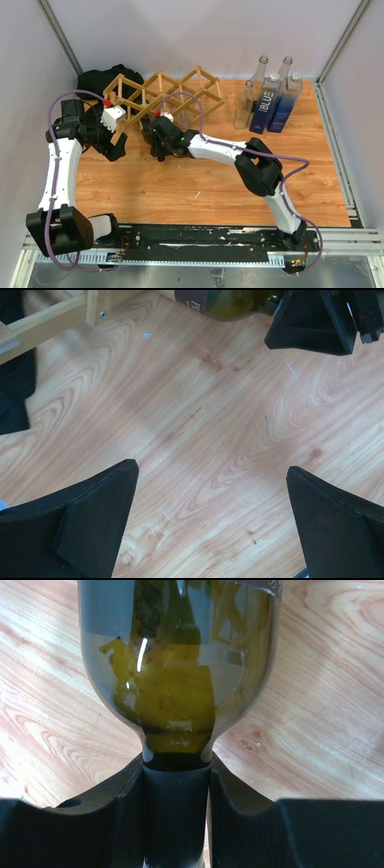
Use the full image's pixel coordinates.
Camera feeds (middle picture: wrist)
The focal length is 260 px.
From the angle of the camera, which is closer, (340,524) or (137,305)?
(340,524)

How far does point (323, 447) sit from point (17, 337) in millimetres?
311

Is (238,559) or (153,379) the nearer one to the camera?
(153,379)

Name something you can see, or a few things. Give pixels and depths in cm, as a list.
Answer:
- rack slat [44,320]: 19.1 cm

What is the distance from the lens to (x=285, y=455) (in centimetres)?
31.2

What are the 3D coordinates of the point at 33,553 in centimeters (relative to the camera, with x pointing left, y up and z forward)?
(4.1, -3.1, 6.9)

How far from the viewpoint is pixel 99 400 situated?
326 millimetres

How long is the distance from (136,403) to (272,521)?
227 mm

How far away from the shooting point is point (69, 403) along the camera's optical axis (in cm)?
33.0

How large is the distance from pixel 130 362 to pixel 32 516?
267 mm

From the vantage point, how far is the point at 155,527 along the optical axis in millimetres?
343

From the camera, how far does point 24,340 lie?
0.19m

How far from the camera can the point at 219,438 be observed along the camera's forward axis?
31.7 cm

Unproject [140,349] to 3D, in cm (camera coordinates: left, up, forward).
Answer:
(6.0, 9.9, 31.1)

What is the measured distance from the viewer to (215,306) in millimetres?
203

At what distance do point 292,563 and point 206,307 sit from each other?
1.065 ft

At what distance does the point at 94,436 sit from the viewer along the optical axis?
333 mm

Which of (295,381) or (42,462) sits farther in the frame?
(42,462)
